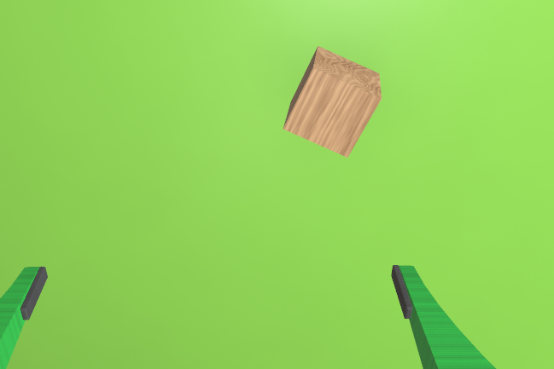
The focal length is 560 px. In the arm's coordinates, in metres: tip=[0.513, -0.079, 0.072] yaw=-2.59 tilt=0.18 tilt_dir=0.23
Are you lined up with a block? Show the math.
Block: pixel (334, 101)
Where the gripper would land: (280, 89)
Error right in the image ≈ 0.030 m
Error up in the image ≈ 0.009 m (measured parallel to the ground, though from here the point appears below the landing spot)
Image right, in the arm's axes = (cos(yaw), sin(yaw)) = (cos(-2.59), sin(-2.59)) = (-0.852, -0.524)
Image up, in the arm's axes = (-sin(yaw), cos(yaw)) = (0.524, -0.852)
Move = error right × image right + error up × image up = 0.030 × (-0.852, -0.524) + 0.009 × (0.524, -0.852) = (-0.021, -0.023) m
Target = tip + move = (0.513, -0.079) + (-0.021, -0.023) = (0.492, -0.102) m
Length of the move = √((-0.021)² + (-0.023)²) = 0.031 m
Lined up (within 0.02 m)? 0.031 ≥ 0.02, so no
